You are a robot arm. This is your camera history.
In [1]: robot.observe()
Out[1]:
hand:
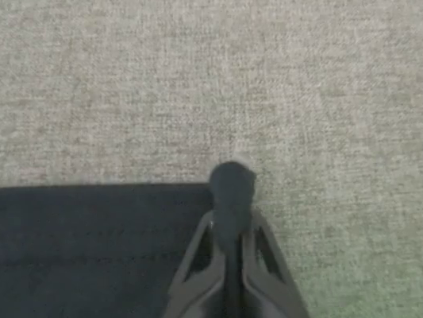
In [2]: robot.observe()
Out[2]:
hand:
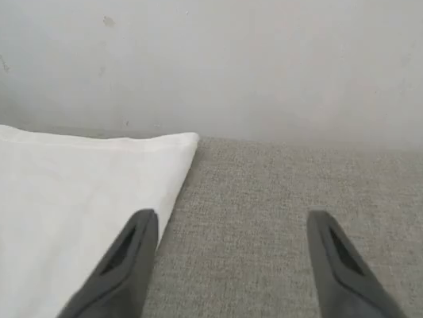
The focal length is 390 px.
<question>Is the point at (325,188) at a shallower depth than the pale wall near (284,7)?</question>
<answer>Yes</answer>
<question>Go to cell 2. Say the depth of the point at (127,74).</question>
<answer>395mm</answer>
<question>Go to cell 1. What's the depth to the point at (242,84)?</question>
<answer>131mm</answer>
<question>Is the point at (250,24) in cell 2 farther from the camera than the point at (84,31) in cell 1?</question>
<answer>Yes</answer>
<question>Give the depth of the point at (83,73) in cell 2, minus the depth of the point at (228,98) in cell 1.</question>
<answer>276mm</answer>
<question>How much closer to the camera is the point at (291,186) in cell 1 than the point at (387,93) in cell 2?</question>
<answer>241mm</answer>
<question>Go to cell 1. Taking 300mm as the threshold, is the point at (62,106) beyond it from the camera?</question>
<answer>No</answer>
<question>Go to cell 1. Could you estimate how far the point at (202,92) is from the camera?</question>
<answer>130mm</answer>
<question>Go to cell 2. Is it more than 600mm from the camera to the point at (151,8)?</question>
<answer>No</answer>
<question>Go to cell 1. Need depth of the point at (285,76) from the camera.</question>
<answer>132mm</answer>
